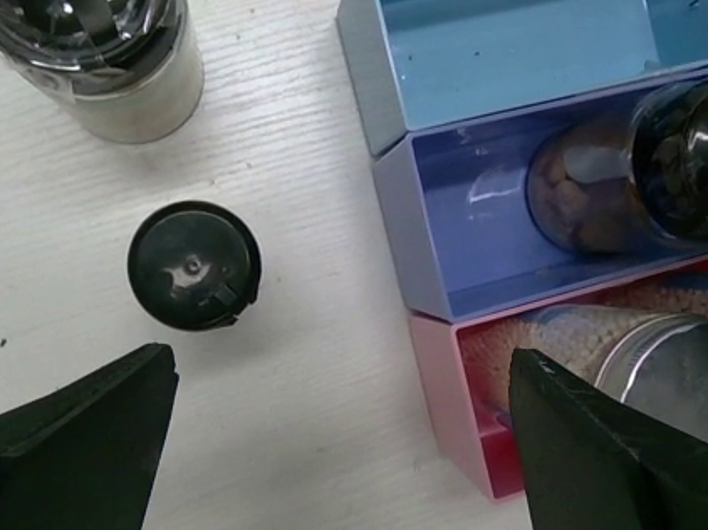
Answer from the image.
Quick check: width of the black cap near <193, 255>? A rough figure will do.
40 millimetres
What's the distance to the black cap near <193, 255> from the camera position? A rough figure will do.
204 millimetres
